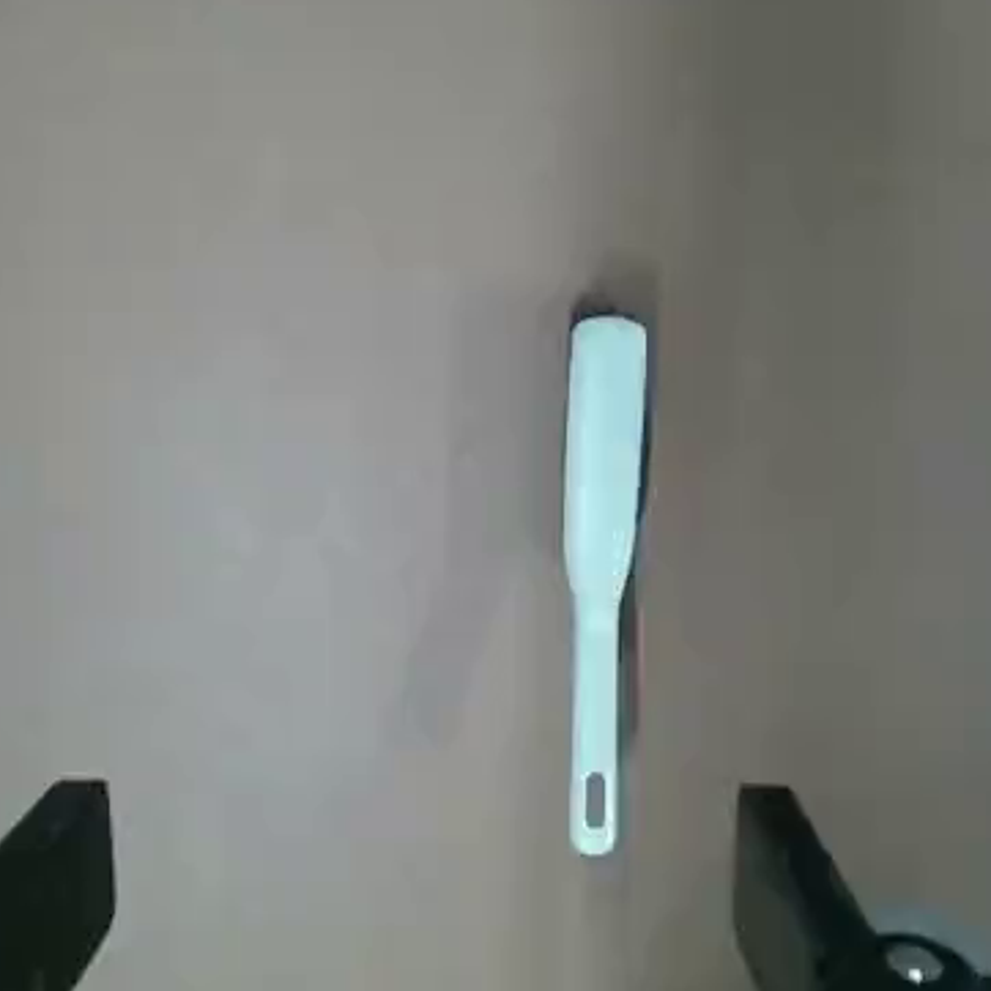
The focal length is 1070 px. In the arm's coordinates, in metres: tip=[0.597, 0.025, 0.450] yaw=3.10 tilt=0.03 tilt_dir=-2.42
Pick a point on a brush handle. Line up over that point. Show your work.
Brush handle: at (595, 622)
Spot straight below the gripper: (470, 461)
Gap right in the image ≈ 0.065 m
Gap up in the image ≈ -0.078 m
Image right, in the arm's axes = (cos(yaw), sin(yaw)) = (cos(3.10), sin(3.10)) = (-0.999, 0.042)
Image up, in the arm's axes = (-sin(yaw), cos(yaw)) = (-0.042, -0.999)
Move = gap right × image right + gap up × image up = 0.065 × (-0.999, 0.042) + (-0.078) × (-0.042, -0.999) = (-0.062, 0.081) m
New position = tip + move = (0.597, 0.025) + (-0.062, 0.081) = (0.535, 0.106) m
Length of the move = √((-0.062)² + 0.081²) = 0.102 m
Lined up already (within 0.02 m)? 0.102 ≥ 0.02, so no
